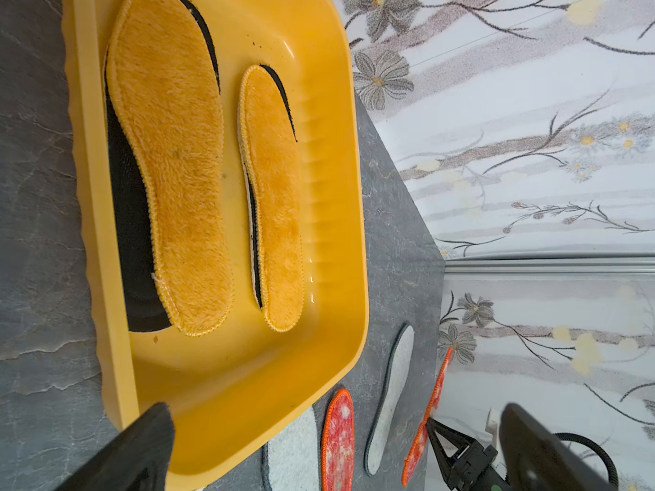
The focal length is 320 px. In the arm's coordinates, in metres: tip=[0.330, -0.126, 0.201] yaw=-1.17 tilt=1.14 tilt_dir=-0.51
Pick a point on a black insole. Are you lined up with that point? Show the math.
Black insole: at (147, 315)
Where the gripper would land, going straight down: (133, 370)
Offset right in the picture ≈ 0.033 m
Offset up in the picture ≈ 0.020 m
Picture right, in the arm's axes = (cos(yaw), sin(yaw)) = (cos(-1.17), sin(-1.17)) = (0.390, -0.921)
Picture up, in the arm's axes = (-sin(yaw), cos(yaw)) = (0.921, 0.390)
Move = offset right × picture right + offset up × picture up = 0.033 × (0.390, -0.921) + 0.020 × (0.921, 0.390) = (0.031, -0.023) m
New position = tip + move = (0.330, -0.126) + (0.031, -0.023) = (0.361, -0.149) m
Length of the move = √(0.031² + (-0.023)²) = 0.039 m
Lined up (within 0.02 m)? 0.039 ≥ 0.02, so no
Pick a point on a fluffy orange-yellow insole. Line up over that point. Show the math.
Fluffy orange-yellow insole: at (162, 86)
Where the gripper would land, going straight down: (133, 370)
Offset right in the picture ≈ 0.025 m
Offset up in the picture ≈ 0.162 m
Picture right, in the arm's axes = (cos(yaw), sin(yaw)) = (cos(-1.17), sin(-1.17)) = (0.390, -0.921)
Picture up, in the arm's axes = (-sin(yaw), cos(yaw)) = (0.921, 0.390)
Move = offset right × picture right + offset up × picture up = 0.025 × (0.390, -0.921) + 0.162 × (0.921, 0.390) = (0.159, 0.040) m
New position = tip + move = (0.330, -0.126) + (0.159, 0.040) = (0.489, -0.086) m
Length of the move = √(0.159² + 0.040²) = 0.164 m
Lined up to begin with (within 0.02 m)? 0.164 ≥ 0.02, so no
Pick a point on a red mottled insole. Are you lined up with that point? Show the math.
Red mottled insole: at (339, 417)
Where the gripper would land, going straight down: (133, 370)
Offset right in the picture ≈ 0.286 m
Offset up in the picture ≈ -0.124 m
Picture right, in the arm's axes = (cos(yaw), sin(yaw)) = (cos(-1.17), sin(-1.17)) = (0.390, -0.921)
Picture up, in the arm's axes = (-sin(yaw), cos(yaw)) = (0.921, 0.390)
Move = offset right × picture right + offset up × picture up = 0.286 × (0.390, -0.921) + (-0.124) × (0.921, 0.390) = (-0.003, -0.312) m
New position = tip + move = (0.330, -0.126) + (-0.003, -0.312) = (0.327, -0.438) m
Length of the move = √((-0.003)² + (-0.312)²) = 0.312 m
Lined up (within 0.02 m)? 0.312 ≥ 0.02, so no
